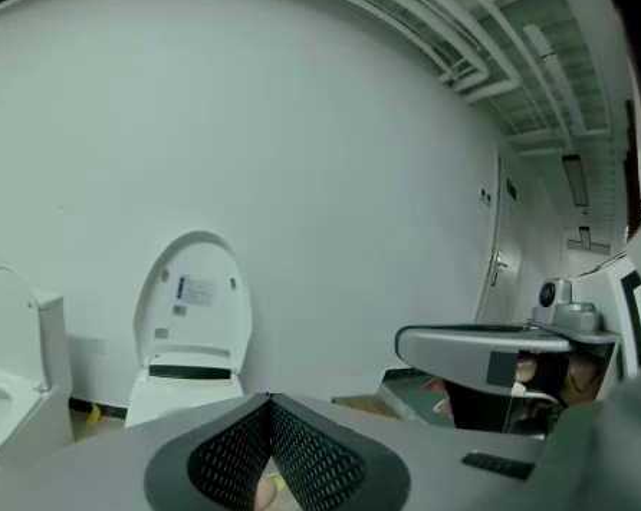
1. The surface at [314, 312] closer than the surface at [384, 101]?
yes
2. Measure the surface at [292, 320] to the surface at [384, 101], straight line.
135.5 cm
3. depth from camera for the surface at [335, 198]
106.6 cm
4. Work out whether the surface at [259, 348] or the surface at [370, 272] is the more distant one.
the surface at [370, 272]
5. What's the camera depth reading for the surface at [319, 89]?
101.6 cm
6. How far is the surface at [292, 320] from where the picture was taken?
98.8 cm
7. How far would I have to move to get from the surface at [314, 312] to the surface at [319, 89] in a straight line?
113.4 cm
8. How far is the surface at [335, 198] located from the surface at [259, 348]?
80.5 cm
